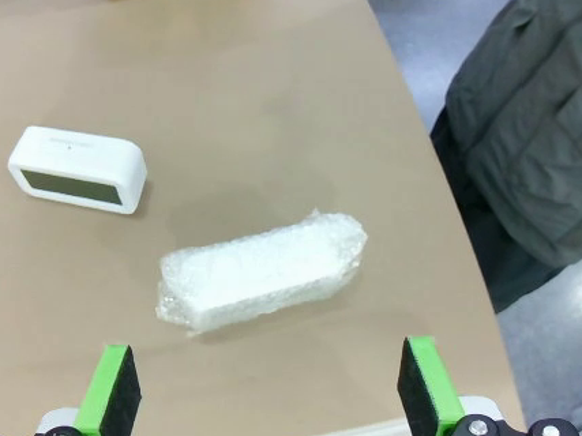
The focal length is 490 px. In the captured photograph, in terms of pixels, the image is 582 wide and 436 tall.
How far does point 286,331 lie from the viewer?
46.5 cm

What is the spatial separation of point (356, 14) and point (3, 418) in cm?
66.9

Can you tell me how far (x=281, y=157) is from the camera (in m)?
0.55

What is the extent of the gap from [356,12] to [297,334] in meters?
0.46

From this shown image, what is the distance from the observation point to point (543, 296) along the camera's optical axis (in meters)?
1.50

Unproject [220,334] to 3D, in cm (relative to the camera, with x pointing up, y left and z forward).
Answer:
(-11.0, 6.6, 45.8)

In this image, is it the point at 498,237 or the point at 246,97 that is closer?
the point at 246,97

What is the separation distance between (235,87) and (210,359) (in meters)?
0.32

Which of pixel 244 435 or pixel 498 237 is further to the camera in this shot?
pixel 498 237

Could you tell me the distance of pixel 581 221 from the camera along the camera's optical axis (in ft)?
1.81

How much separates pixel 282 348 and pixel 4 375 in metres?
0.28

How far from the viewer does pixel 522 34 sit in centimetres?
54.7

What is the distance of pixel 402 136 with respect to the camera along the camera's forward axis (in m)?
0.58

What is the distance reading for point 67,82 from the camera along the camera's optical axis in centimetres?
57.4

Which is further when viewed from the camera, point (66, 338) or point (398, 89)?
point (398, 89)

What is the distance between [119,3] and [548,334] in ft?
4.98

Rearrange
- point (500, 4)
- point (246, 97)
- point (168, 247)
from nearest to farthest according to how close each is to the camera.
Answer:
point (168, 247)
point (246, 97)
point (500, 4)

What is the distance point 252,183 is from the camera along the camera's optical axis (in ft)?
1.74

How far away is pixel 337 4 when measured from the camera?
674 mm

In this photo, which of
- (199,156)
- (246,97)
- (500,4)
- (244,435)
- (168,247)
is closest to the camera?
(244,435)

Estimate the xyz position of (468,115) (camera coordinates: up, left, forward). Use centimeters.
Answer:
(14.5, -25.3, 66.8)

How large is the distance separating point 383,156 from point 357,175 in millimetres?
43

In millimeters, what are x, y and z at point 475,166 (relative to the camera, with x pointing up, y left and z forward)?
(71, -260, 668)
